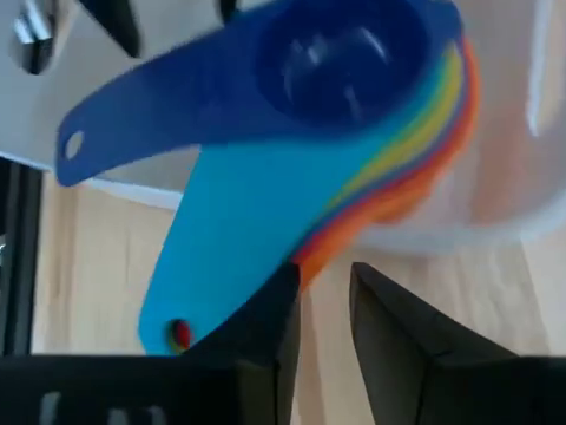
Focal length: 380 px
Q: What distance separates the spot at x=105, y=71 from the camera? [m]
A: Depth: 0.213m.
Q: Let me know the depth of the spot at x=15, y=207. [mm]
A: The depth is 201mm.
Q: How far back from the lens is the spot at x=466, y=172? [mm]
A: Roughly 160mm.
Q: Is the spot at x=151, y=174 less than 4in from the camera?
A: No.
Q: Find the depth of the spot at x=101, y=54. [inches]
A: Estimated at 8.6in.
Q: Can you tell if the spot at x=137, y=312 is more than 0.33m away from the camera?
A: No.
